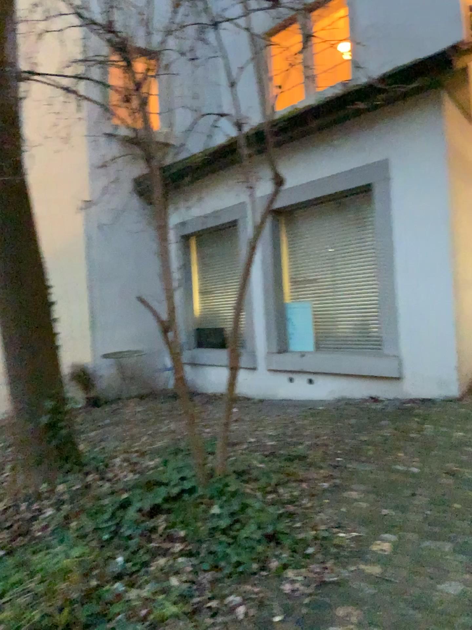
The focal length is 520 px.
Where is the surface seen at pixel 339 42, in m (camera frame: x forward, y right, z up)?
(2.46, 0.49, 1.25)

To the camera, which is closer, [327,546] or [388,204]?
[327,546]

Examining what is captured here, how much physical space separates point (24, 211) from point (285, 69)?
1.87 meters

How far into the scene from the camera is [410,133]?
15.4 ft

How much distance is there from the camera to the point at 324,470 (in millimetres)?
3340

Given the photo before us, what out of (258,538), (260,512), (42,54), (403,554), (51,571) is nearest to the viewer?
(51,571)

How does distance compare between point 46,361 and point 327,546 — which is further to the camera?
point 46,361

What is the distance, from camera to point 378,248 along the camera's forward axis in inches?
194

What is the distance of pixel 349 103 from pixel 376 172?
1.49m

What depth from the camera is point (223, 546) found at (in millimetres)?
2449

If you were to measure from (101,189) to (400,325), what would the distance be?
9.67 ft

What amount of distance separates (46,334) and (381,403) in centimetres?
308

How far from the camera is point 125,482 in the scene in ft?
9.82

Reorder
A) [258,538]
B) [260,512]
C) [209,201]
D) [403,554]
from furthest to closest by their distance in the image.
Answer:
[209,201]
[260,512]
[258,538]
[403,554]

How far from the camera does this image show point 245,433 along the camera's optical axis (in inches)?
167

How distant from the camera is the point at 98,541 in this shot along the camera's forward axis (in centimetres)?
251

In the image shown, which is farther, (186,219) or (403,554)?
(186,219)

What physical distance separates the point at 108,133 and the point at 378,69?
173cm

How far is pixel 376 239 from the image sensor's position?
4957 mm

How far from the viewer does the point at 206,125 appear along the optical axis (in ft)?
10.4

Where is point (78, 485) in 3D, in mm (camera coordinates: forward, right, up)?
(2971, -888, -1003)

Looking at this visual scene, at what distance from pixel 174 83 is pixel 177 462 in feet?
7.39

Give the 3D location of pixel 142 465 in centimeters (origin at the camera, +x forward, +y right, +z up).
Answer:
(332, -59, -100)
